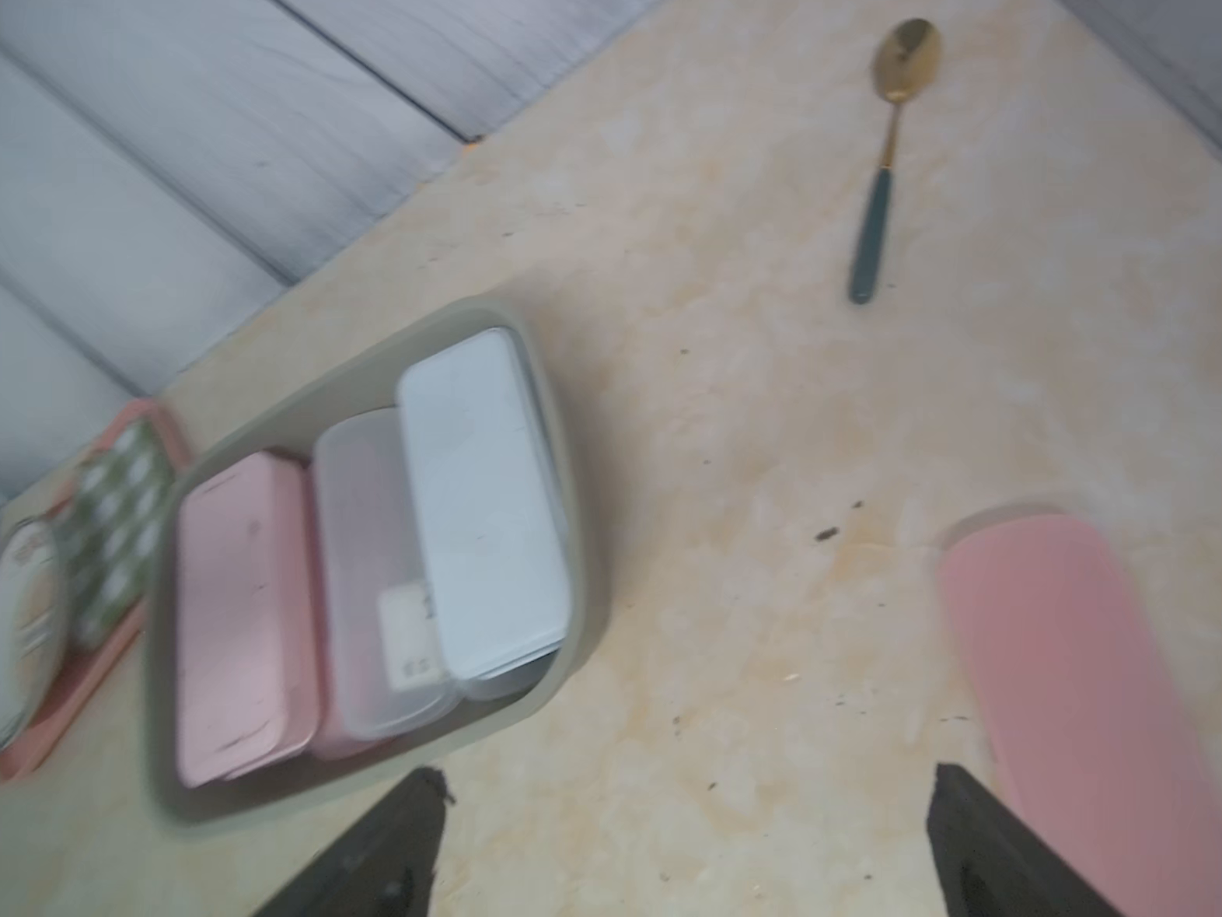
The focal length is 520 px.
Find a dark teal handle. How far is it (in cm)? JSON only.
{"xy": [872, 234], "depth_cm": 32.0}
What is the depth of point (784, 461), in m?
0.31
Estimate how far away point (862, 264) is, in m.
0.32
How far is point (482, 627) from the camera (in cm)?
29.4
